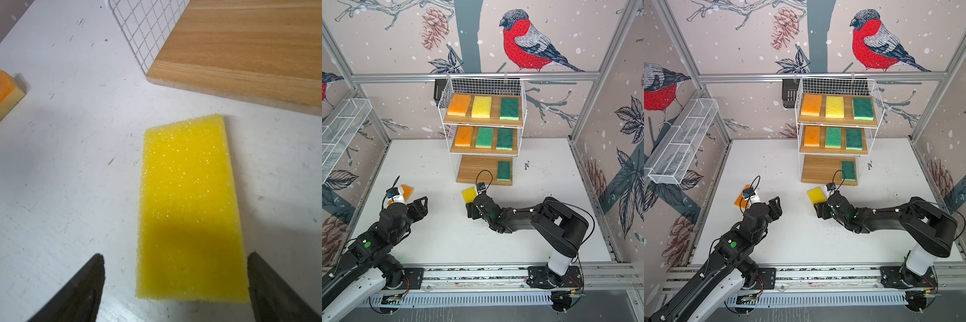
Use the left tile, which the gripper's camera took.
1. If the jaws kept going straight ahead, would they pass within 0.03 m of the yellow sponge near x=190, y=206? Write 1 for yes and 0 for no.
1
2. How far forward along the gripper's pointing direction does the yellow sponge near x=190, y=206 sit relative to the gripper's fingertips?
1 in or so.
